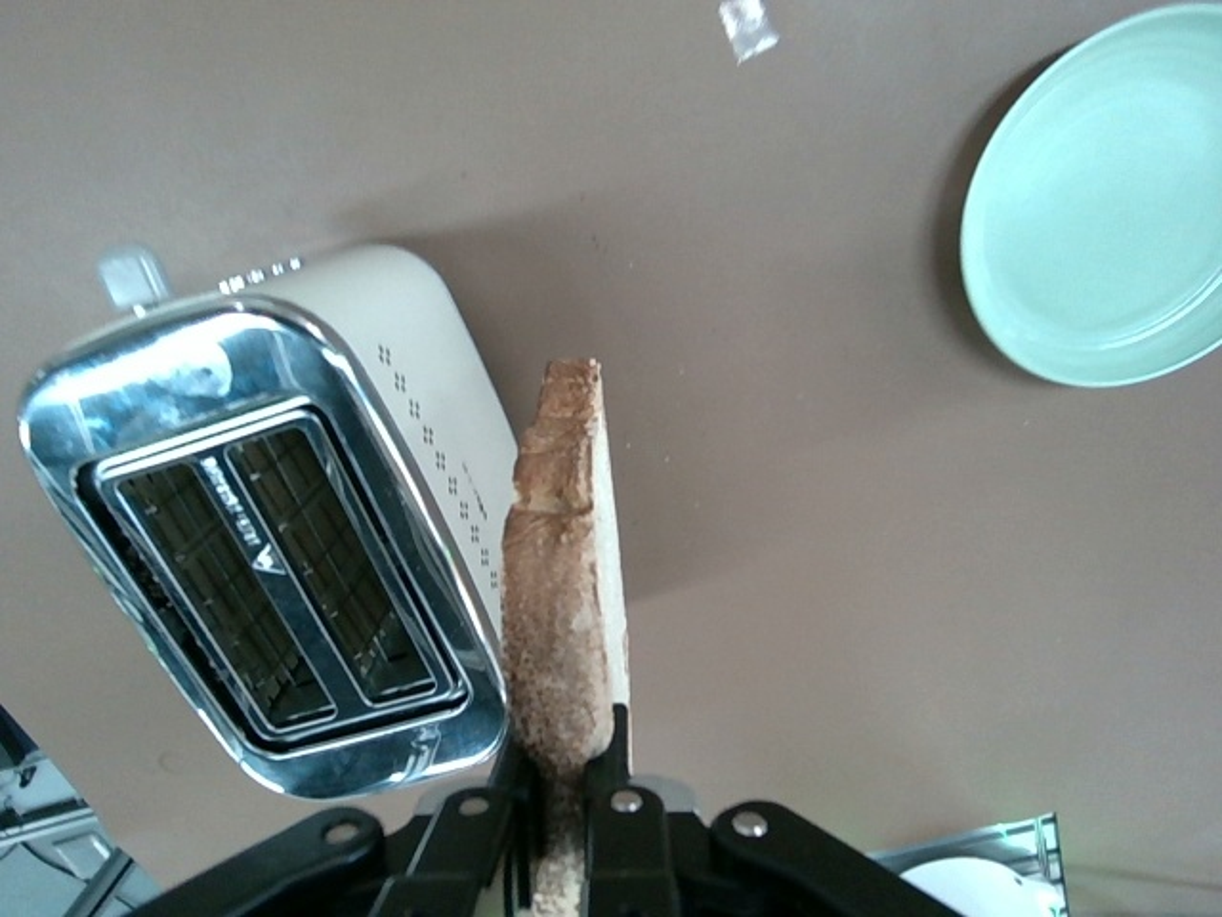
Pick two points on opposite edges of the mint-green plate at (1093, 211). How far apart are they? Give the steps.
Real span: about 19.1 cm
Edge pixels: (1091, 39), (1091, 384)
Span in the image = 384 - 39 = 345 px
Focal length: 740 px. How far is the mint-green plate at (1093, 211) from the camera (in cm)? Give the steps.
Depth = focal length * real span / span in the image = 740 * 19.1 / 345 = 41.0 cm
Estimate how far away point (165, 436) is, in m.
0.295
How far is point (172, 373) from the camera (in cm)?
28.5
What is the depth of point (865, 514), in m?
0.515
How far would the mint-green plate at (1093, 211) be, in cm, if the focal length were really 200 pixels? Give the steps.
Depth = focal length * real span / span in the image = 200 * 19.1 / 345 = 11.1 cm
